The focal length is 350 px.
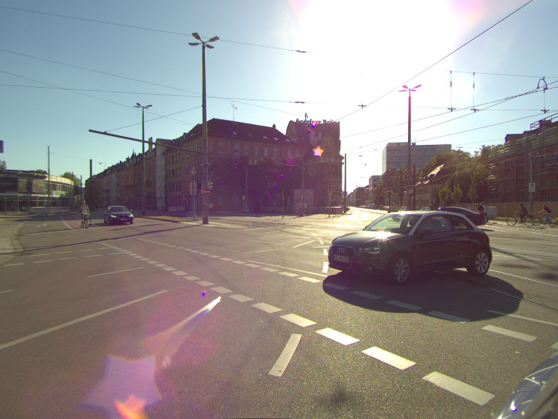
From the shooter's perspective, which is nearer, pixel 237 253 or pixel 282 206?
pixel 237 253

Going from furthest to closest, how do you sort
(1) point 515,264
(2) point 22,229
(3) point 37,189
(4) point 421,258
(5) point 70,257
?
(3) point 37,189
(2) point 22,229
(5) point 70,257
(1) point 515,264
(4) point 421,258

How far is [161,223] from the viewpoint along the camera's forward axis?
2619 centimetres

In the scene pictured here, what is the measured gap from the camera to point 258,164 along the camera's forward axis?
66.0m

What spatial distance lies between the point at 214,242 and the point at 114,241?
14.8 ft

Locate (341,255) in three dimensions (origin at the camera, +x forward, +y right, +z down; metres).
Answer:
(7.40, 1.32, 0.93)

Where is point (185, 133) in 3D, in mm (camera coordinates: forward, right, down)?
(77530, -21379, -16532)

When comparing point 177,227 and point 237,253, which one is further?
point 177,227

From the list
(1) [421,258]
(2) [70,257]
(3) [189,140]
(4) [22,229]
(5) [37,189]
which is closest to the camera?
(1) [421,258]

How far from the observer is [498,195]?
67200 millimetres

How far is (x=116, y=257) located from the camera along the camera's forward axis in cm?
1000

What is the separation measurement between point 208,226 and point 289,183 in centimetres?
4956

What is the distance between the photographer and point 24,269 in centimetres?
811

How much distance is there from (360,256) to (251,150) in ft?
233

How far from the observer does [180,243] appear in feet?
44.2

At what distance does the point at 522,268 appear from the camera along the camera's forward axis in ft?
28.3

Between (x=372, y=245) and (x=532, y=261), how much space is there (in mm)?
5586

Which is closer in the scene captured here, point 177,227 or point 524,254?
point 524,254

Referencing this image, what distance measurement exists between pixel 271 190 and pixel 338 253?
72690 mm

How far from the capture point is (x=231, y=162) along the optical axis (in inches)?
2462

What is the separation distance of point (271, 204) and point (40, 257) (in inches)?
2742

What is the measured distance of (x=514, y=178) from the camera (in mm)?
61866

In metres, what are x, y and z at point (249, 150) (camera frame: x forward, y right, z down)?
(75.89, -6.56, -12.51)
